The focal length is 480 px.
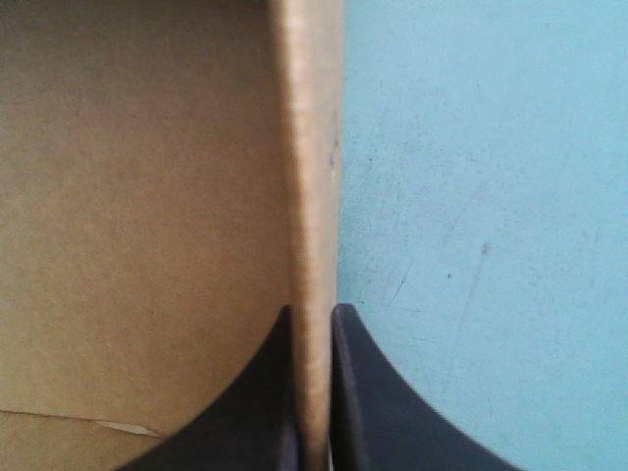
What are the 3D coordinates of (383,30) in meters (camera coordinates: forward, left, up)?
(0.444, -0.064, 0.166)

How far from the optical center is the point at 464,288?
391mm

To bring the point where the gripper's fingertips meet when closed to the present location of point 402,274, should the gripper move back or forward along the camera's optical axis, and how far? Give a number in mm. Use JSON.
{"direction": "forward", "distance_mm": 272}

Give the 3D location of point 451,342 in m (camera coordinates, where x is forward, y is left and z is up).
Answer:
(0.381, -0.109, -0.102)

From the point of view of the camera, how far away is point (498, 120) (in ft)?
1.39

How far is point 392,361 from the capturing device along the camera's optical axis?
37.8 centimetres

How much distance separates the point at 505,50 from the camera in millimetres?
438

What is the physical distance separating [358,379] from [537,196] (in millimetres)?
372

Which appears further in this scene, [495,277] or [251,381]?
[495,277]

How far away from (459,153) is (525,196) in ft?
0.21

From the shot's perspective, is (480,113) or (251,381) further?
(480,113)

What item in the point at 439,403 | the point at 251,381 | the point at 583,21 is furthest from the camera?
the point at 583,21

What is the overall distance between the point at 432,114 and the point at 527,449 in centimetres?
27.5

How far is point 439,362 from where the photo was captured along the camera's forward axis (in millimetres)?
378

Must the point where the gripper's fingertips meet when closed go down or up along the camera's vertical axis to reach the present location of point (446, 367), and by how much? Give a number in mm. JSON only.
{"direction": "down", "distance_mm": 88}

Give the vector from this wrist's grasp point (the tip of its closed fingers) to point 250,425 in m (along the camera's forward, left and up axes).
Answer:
(-0.052, 0.010, 0.002)

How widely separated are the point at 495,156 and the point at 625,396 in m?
0.21

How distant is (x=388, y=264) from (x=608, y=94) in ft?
0.81

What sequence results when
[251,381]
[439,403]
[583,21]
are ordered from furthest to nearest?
[583,21]
[439,403]
[251,381]

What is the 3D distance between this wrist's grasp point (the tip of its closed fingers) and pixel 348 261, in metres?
0.28

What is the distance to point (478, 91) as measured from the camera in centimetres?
43.0

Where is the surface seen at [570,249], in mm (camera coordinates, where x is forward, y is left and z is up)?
(398, -210, -30)

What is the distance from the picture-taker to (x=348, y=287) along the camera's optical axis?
0.39 metres

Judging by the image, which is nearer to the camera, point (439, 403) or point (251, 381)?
point (251, 381)

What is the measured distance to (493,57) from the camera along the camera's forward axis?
0.44 m

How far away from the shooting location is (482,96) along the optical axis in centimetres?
42.9
